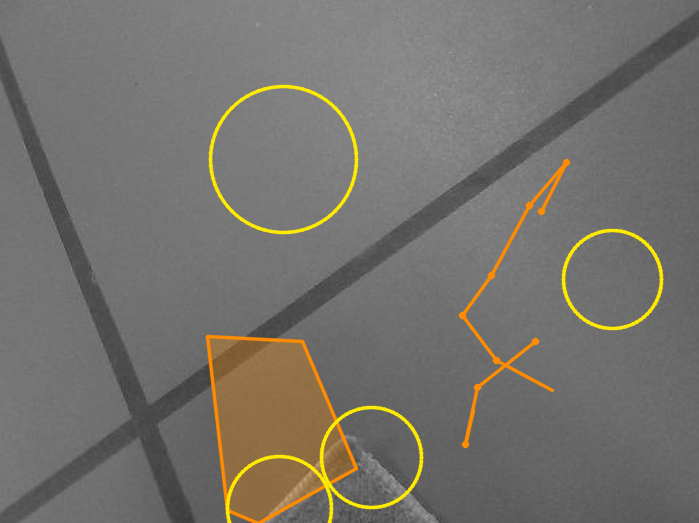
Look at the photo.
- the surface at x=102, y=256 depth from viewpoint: 13.0 inches
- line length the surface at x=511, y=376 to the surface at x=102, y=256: 8.5 inches
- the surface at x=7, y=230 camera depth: 14.3 inches
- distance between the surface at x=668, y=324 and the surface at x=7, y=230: 13.5 inches
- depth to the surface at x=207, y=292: 11.8 inches
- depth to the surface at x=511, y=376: 9.3 inches
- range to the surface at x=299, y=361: 10.6 inches
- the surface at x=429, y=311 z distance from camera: 10.1 inches
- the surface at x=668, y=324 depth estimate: 8.9 inches
